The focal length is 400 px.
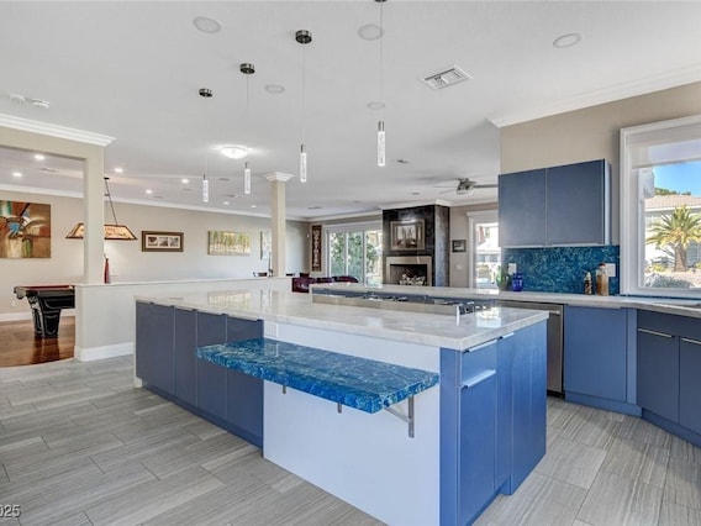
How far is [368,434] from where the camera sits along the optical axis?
1849 millimetres

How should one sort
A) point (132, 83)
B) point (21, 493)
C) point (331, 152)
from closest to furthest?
point (21, 493) < point (132, 83) < point (331, 152)

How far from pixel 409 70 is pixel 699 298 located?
282 cm

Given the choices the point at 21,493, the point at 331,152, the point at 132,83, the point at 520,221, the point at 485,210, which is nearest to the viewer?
the point at 21,493

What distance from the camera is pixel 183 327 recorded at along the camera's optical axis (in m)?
3.07

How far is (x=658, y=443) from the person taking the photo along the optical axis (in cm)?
263

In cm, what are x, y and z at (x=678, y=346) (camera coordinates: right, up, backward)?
(217, -55, -269)

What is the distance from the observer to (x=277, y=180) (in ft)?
21.5

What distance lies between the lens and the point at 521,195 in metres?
3.86

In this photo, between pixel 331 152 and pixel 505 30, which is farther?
pixel 331 152

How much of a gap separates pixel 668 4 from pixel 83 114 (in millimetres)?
4774

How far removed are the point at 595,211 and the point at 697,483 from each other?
206 cm

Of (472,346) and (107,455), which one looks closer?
(472,346)

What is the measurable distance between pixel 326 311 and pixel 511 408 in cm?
109

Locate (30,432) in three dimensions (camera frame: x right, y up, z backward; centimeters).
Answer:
(-221, -117, -274)

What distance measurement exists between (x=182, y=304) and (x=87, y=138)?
115 inches

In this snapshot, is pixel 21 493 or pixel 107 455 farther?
pixel 107 455

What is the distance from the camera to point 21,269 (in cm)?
777

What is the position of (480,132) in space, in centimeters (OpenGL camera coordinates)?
(148, 148, -459)

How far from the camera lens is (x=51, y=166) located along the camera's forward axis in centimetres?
616

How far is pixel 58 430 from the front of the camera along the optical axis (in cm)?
278

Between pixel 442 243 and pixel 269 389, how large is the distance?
799 cm

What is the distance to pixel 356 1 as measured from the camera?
226 cm
